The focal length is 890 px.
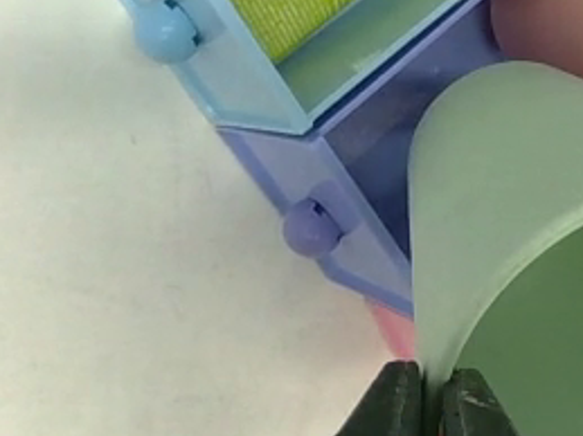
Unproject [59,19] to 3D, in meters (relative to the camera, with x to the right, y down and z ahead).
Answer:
(-0.069, -0.060, 0.288)

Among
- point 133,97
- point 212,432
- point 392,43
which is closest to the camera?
point 392,43

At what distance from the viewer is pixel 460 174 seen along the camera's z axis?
0.19 meters

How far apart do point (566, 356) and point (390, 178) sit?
0.14 m

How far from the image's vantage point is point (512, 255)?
0.13 metres

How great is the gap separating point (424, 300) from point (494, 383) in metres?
0.05

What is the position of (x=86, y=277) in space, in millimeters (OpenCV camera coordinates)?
(-65, 20, 301)

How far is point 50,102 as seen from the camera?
0.29 metres

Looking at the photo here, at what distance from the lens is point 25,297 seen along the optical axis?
294mm

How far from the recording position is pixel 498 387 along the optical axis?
0.646 ft

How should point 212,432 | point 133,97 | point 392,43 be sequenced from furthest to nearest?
point 212,432 > point 133,97 > point 392,43

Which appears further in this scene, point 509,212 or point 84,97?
point 84,97

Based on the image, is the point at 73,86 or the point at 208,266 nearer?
the point at 73,86

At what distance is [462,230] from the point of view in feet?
0.51

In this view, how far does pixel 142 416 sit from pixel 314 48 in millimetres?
139

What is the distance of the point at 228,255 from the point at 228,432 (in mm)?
66

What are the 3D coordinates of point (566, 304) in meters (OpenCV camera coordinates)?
(0.072, 0.023, 0.226)

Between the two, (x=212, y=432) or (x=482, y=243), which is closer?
(x=482, y=243)

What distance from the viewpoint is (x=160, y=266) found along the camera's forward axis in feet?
1.02

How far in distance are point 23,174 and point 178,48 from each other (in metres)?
0.07

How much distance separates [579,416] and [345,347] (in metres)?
0.16

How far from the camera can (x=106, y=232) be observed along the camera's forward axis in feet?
0.99

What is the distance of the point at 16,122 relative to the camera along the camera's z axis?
0.942ft
